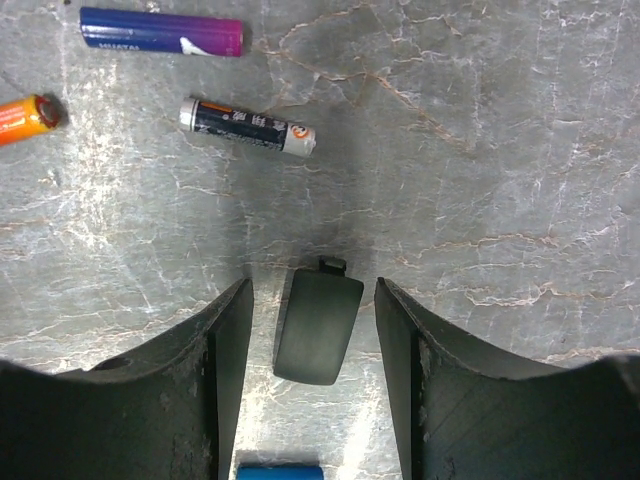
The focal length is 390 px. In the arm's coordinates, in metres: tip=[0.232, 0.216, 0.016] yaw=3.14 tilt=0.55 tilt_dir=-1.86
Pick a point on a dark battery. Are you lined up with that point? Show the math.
Dark battery: pixel (203, 117)
Going straight down, the gripper lands at: (312, 288)
Error right in the image ≈ -0.033 m
Error up in the image ≈ 0.064 m
Image right, in the arm's axes = (cos(yaw), sin(yaw)) = (cos(3.14), sin(3.14)) = (-1.000, 0.002)
Image up, in the arm's axes = (-sin(yaw), cos(yaw)) = (-0.002, -1.000)
Move = error right * image right + error up * image up = -0.033 * (-1.000, 0.002) + 0.064 * (-0.002, -1.000) = (0.033, -0.064) m
Target = tip + move = (0.232, 0.216) + (0.033, -0.064) = (0.265, 0.152) m
Length of the move = sqrt(0.033^2 + (-0.064)^2) = 0.072 m
Lined up (within 0.02 m)? 0.072 >= 0.02, so no
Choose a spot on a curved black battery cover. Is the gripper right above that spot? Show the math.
Curved black battery cover: pixel (323, 305)
Going straight down, the gripper lands at: (312, 288)
Error right in the image ≈ 0.004 m
Error up in the image ≈ -0.007 m
Image right, in the arm's axes = (cos(yaw), sin(yaw)) = (cos(3.14), sin(3.14)) = (-1.000, 0.002)
Image up, in the arm's axes = (-sin(yaw), cos(yaw)) = (-0.002, -1.000)
Move = error right * image right + error up * image up = 0.004 * (-1.000, 0.002) + (-0.007) * (-0.002, -1.000) = (-0.004, 0.007) m
Target = tip + move = (0.232, 0.216) + (-0.004, 0.007) = (0.228, 0.223) m
Length of the move = sqrt((-0.004)^2 + 0.007^2) = 0.008 m
Lined up (within 0.02 m)? 0.008 < 0.02, so yes
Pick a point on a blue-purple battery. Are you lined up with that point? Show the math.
Blue-purple battery: pixel (107, 29)
Going straight down, the gripper lands at: (312, 288)
Error right in the image ≈ -0.056 m
Error up in the image ≈ 0.087 m
Image right, in the arm's axes = (cos(yaw), sin(yaw)) = (cos(3.14), sin(3.14)) = (-1.000, 0.002)
Image up, in the arm's axes = (-sin(yaw), cos(yaw)) = (-0.002, -1.000)
Move = error right * image right + error up * image up = -0.056 * (-1.000, 0.002) + 0.087 * (-0.002, -1.000) = (0.056, -0.087) m
Target = tip + move = (0.232, 0.216) + (0.056, -0.087) = (0.288, 0.129) m
Length of the move = sqrt(0.056^2 + (-0.087)^2) = 0.103 m
Lined up (within 0.02 m)? 0.103 >= 0.02, so no
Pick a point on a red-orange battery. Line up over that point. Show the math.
Red-orange battery: pixel (27, 117)
Going straight down, the gripper lands at: (312, 288)
Error right in the image ≈ -0.081 m
Error up in the image ≈ 0.065 m
Image right, in the arm's axes = (cos(yaw), sin(yaw)) = (cos(3.14), sin(3.14)) = (-1.000, 0.002)
Image up, in the arm's axes = (-sin(yaw), cos(yaw)) = (-0.002, -1.000)
Move = error right * image right + error up * image up = -0.081 * (-1.000, 0.002) + 0.065 * (-0.002, -1.000) = (0.081, -0.065) m
Target = tip + move = (0.232, 0.216) + (0.081, -0.065) = (0.313, 0.151) m
Length of the move = sqrt(0.081^2 + (-0.065)^2) = 0.104 m
Lined up before the move (within 0.02 m)? 0.104 >= 0.02, so no
